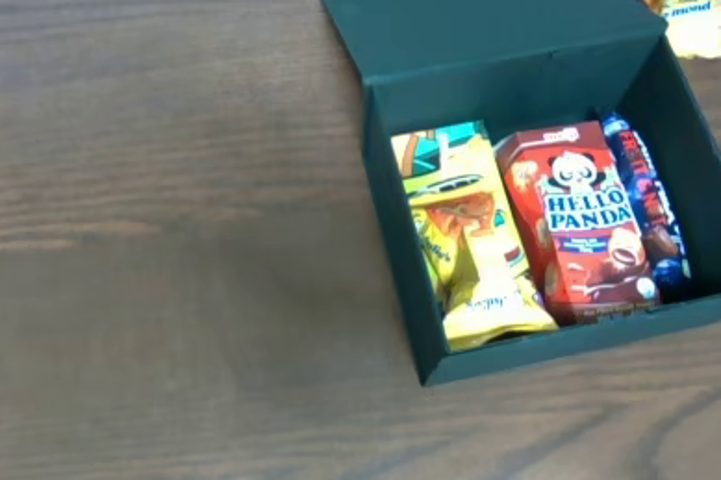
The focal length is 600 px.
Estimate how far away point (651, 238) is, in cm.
38.9
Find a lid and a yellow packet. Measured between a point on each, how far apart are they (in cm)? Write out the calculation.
Lid: at (416, 28), depth ≈ 40.7 cm
Yellow packet: at (699, 13), depth ≈ 44.6 cm
Gap in the image plane ≈ 22.0 cm
Depth gap = 44.6 − 40.7 = 3.9 cm
Straight-line distance = √(gap in the image plane² + depth gap²) = √(22.0² + 3.9²) = 22.3 cm
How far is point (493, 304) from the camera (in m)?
0.354
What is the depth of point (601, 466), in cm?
37.8
